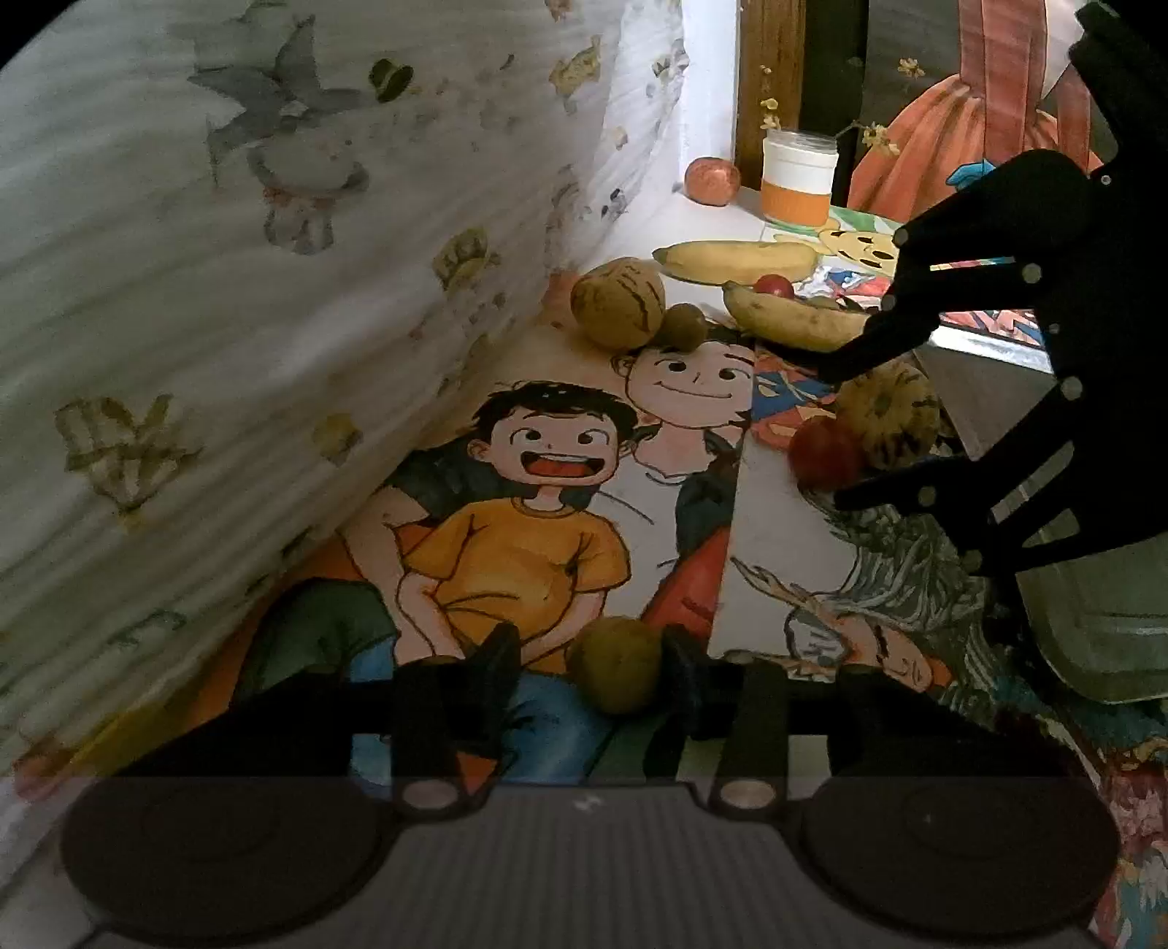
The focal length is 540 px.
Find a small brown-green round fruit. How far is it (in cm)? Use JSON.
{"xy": [614, 657], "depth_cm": 14.7}
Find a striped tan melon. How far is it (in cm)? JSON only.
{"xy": [618, 301], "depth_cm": 27.2}
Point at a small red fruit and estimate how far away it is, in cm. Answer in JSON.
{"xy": [825, 452], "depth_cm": 21.1}
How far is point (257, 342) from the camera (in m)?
0.112
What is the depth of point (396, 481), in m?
0.217
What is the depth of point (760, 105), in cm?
49.0
